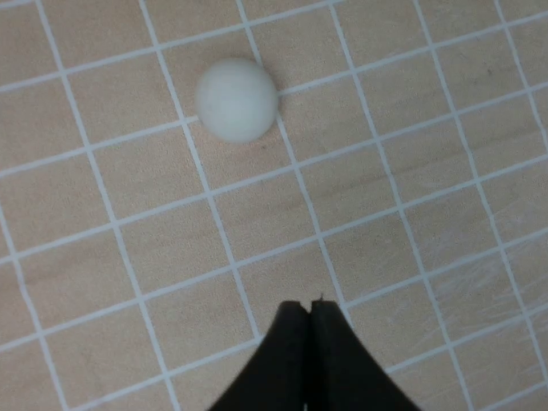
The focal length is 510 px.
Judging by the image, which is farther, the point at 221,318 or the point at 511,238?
the point at 511,238

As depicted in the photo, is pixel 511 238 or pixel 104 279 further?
pixel 511 238

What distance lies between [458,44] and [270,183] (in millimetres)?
135

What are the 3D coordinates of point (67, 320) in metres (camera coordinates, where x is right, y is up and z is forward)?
(-0.098, -0.055, 0.251)

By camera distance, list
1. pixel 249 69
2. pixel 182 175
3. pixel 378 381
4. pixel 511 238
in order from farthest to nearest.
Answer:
pixel 511 238 → pixel 182 175 → pixel 249 69 → pixel 378 381

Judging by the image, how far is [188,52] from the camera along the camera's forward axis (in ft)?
0.889

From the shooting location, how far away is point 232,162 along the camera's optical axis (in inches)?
10.57

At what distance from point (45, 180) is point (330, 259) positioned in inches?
5.76

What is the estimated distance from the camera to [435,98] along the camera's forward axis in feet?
0.940

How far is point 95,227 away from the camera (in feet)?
0.842

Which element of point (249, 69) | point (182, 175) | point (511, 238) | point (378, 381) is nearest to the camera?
point (378, 381)

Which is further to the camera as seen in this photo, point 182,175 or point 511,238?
point 511,238

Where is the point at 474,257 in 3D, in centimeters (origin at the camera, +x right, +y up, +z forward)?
(11.1, -2.9, 28.1)

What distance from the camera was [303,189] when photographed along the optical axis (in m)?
0.272

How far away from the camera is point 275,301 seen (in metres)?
0.265

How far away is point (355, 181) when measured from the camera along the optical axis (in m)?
0.276

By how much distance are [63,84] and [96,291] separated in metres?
0.104

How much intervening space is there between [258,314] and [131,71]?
13.9 centimetres

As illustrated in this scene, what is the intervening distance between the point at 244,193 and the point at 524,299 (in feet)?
0.548

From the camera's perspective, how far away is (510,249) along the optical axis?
0.284 m

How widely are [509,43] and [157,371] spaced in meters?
0.264

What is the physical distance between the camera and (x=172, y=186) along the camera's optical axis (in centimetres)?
26.3

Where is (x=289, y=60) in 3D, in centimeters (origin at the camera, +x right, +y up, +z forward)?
(0.9, 7.8, 27.8)
